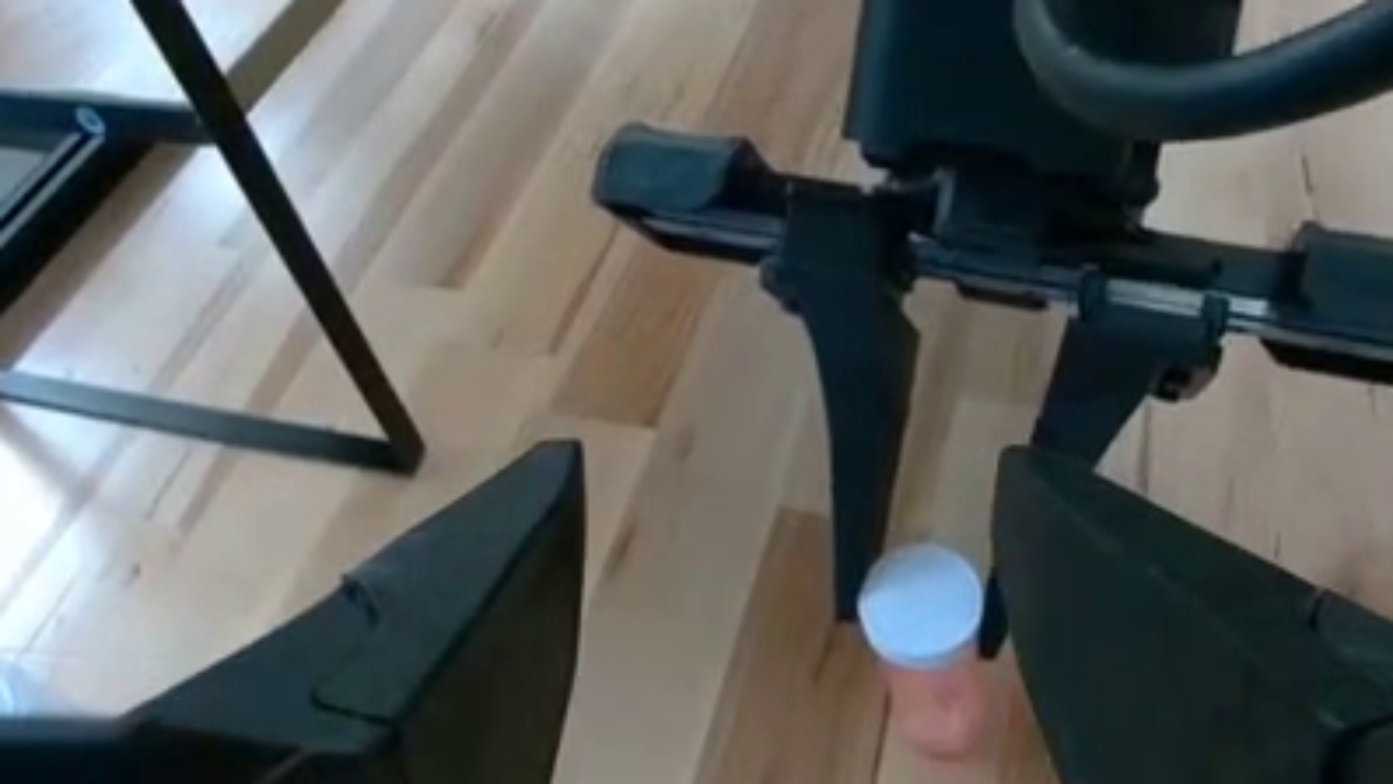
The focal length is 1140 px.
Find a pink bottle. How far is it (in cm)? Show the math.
Location: (922, 589)
Edges: (877, 653), (975, 649)
Apparent size = sqrt((975 - 877)**2 + (653 - 649)**2) = 98 px
Physical size ~ 2.0 cm
Distance = focal length * physical size / apparent size = 1140 * 2.0 / 98 = 23.3 cm
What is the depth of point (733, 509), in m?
0.33
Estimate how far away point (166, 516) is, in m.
0.36
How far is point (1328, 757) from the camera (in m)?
0.06
